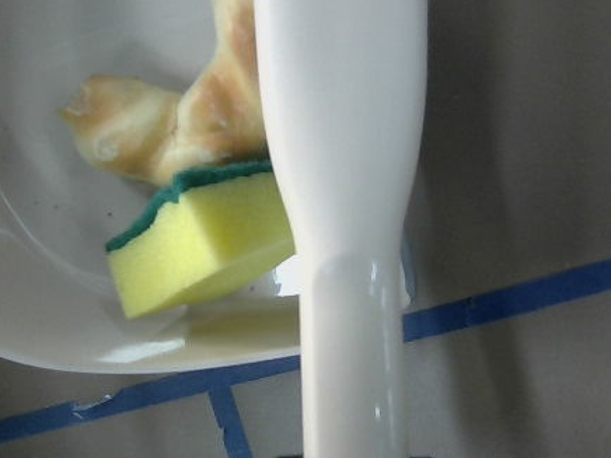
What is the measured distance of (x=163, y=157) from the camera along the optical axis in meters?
0.222

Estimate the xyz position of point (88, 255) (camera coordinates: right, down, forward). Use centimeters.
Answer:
(-8.3, 1.0, 24.8)

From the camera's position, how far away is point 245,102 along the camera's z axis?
0.201 metres

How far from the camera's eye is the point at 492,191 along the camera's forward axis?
8.39 inches

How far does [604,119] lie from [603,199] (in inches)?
0.97

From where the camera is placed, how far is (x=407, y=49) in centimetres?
15.2

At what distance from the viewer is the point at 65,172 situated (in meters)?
0.248

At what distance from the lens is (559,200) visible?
208 millimetres

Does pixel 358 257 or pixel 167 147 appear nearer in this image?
pixel 358 257

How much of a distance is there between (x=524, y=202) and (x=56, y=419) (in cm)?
20.2

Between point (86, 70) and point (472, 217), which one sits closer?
point (472, 217)

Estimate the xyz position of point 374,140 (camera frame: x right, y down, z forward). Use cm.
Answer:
(1.6, -2.0, 14.8)

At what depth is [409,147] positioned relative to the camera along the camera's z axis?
15.3 cm

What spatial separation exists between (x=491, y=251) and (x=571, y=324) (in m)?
0.035

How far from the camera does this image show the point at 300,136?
0.491 feet

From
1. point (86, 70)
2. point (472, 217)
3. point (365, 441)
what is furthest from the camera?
point (86, 70)

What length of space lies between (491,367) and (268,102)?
0.403ft

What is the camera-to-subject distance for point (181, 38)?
0.233 metres

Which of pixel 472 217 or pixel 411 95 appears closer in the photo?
pixel 411 95

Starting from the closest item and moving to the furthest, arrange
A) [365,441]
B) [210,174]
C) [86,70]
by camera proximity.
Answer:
[365,441] → [210,174] → [86,70]

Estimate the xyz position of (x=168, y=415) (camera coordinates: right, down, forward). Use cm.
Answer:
(-5.4, 7.3, 25.2)

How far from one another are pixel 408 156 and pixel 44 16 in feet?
0.536

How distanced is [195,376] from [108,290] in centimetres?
4.6
